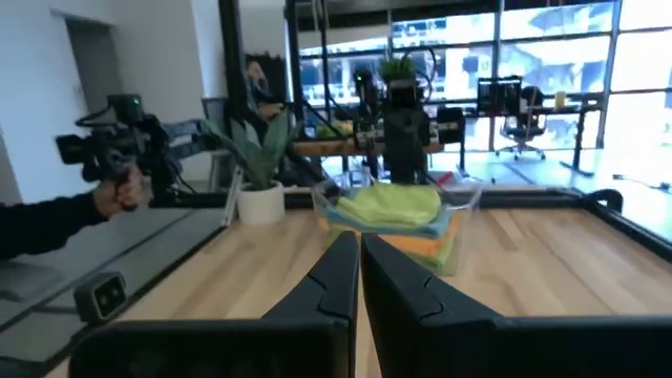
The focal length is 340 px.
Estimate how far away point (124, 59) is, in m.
3.62
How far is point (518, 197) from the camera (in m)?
0.74
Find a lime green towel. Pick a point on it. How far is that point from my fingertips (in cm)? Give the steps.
Where the fingertips would meet: at (368, 247), depth ≈ 10.9 cm
Lime green towel: at (385, 204), depth ≈ 57.6 cm
Ahead = object depth − fingertip depth = 57.6 − 10.9 = 46.7 cm
Right of the fingertips ≈ 7.5 cm
Down from the fingertips ≈ 0.7 cm
Total distance = √(ahead² + right² + down²) = √(46.7² + 7.5² + 0.7²) = 47.3 cm
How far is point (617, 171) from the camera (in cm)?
355.6
